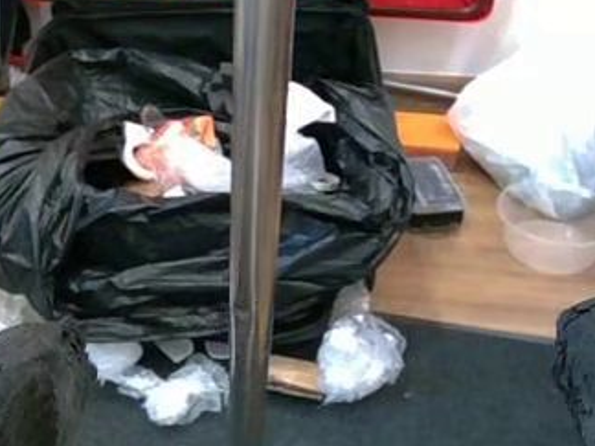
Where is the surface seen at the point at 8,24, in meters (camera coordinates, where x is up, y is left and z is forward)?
(0.357, 0.521, 1.321)

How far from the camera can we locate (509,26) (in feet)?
4.587

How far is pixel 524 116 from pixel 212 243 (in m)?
0.606

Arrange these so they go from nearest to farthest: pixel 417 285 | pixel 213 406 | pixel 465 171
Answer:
pixel 213 406, pixel 417 285, pixel 465 171

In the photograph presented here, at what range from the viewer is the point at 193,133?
1015mm

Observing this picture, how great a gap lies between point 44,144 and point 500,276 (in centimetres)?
64.0

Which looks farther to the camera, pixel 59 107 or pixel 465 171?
pixel 465 171

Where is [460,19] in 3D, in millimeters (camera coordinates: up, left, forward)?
(353, -280, 1330)

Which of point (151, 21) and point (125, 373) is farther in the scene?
point (151, 21)

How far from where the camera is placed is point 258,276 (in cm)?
25.6

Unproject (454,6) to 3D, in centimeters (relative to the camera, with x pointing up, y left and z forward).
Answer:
(37.4, -26.9, 132.4)

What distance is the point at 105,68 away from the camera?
1062 millimetres

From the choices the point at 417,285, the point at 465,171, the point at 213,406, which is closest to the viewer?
the point at 213,406

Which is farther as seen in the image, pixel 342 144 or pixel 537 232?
pixel 537 232

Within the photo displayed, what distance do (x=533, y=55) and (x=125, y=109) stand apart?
646 mm

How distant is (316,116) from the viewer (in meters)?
0.935

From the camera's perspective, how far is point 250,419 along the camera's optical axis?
1.024 feet

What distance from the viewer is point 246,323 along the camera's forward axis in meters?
0.271

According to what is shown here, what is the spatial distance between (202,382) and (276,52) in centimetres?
67.9

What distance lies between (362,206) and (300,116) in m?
0.171

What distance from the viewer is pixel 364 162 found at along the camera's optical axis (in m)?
0.899

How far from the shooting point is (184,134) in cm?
101.9

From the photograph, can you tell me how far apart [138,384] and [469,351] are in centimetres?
40.5
